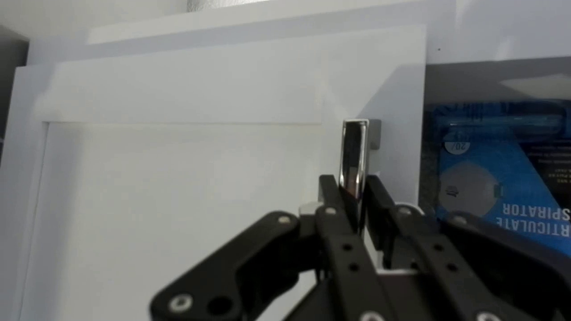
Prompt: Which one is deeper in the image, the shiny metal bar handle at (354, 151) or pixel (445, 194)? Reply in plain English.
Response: Of the two, pixel (445, 194) and the shiny metal bar handle at (354, 151), the farther is pixel (445, 194).

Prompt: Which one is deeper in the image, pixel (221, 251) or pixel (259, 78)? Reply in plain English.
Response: Of the two, pixel (259, 78) and pixel (221, 251), the farther is pixel (259, 78).

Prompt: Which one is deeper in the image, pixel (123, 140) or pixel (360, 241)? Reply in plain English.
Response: Of the two, pixel (360, 241) and pixel (123, 140), the farther is pixel (123, 140).

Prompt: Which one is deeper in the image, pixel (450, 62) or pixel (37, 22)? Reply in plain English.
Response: Of the two, pixel (37, 22) and pixel (450, 62), the farther is pixel (37, 22).

